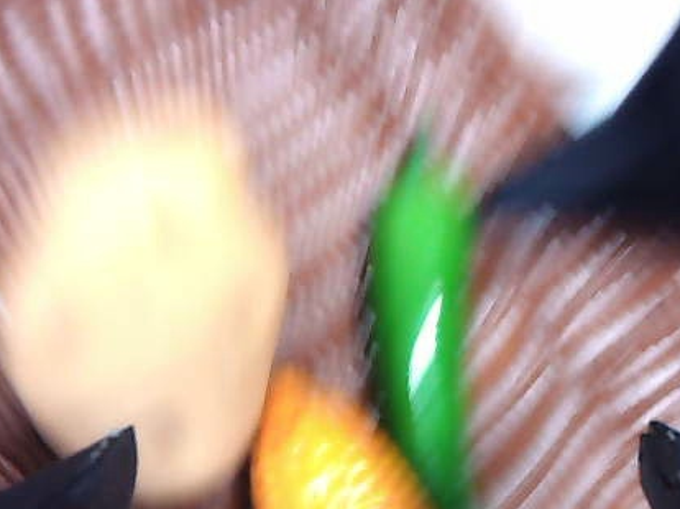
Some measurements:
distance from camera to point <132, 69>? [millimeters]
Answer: roughly 254 millimeters
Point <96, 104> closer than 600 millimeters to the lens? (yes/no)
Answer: yes
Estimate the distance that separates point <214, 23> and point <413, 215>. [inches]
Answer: roughly 4 inches
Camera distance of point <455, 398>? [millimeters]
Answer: roughly 223 millimeters
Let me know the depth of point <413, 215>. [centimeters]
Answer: roughly 23 centimeters
